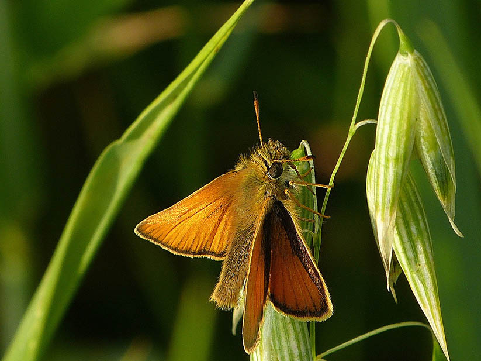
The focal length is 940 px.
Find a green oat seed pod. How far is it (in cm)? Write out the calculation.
Location: (393, 151)
Endpoints: (388, 284), (404, 54)
Size in the image = √((404 - 388)² + (284 - 54)²) = 231 px
Physical size ≈ 2.2 cm
Distance from the camera = focal length × physical size / size in the image = 940 × 2.2 / 231 = 9.0 cm
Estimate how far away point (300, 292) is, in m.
0.086
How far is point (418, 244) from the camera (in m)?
0.091
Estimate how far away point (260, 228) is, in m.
0.090
